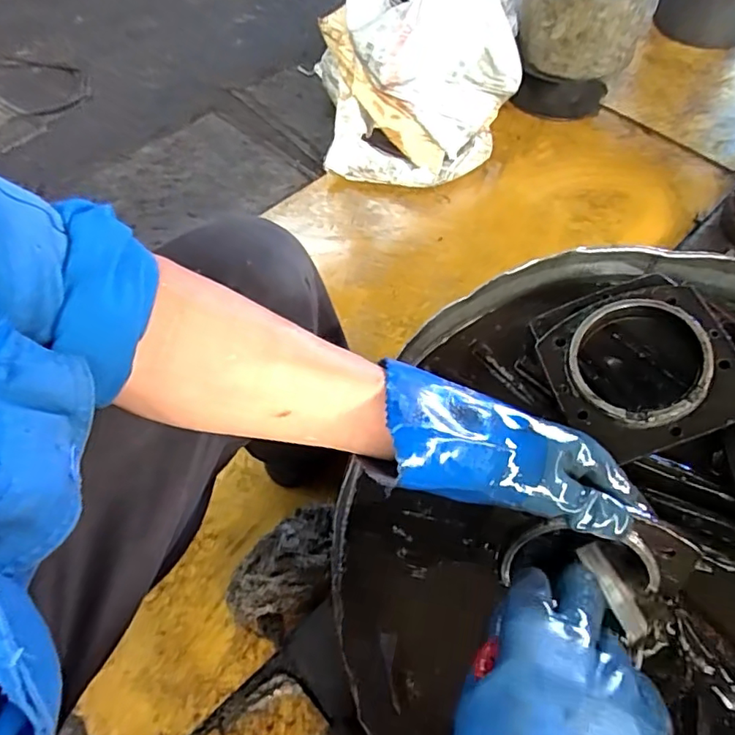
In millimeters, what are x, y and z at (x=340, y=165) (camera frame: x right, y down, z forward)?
(-57, -455, 1262)

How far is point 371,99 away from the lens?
4.102 feet

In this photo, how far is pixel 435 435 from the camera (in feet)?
1.15

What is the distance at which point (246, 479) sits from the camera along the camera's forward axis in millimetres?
906

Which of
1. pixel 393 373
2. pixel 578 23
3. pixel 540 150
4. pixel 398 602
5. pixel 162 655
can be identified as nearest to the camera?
pixel 393 373

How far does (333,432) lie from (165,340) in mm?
122

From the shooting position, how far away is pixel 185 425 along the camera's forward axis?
38.1 cm

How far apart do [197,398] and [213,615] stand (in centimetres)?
56.4

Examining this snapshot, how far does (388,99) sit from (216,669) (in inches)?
44.55

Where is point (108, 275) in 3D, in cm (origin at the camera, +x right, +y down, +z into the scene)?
(-14.2, -5.1, 32.2)

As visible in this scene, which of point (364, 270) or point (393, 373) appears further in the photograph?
point (364, 270)

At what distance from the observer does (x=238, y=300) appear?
1.248 feet

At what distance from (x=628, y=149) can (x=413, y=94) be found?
0.52 m

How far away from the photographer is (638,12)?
111.4 cm

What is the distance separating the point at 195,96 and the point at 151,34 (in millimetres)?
324

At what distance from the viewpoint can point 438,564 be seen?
0.47 metres

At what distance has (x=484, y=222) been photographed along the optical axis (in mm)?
1175

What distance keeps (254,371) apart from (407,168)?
998 mm

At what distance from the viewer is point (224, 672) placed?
76.0 cm

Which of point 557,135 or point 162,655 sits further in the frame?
point 557,135

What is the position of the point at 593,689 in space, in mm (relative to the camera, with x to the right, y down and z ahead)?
(111, 157, 260)

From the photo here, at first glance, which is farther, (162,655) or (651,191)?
(651,191)

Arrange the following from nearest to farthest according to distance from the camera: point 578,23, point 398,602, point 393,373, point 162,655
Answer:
point 393,373 → point 398,602 → point 162,655 → point 578,23
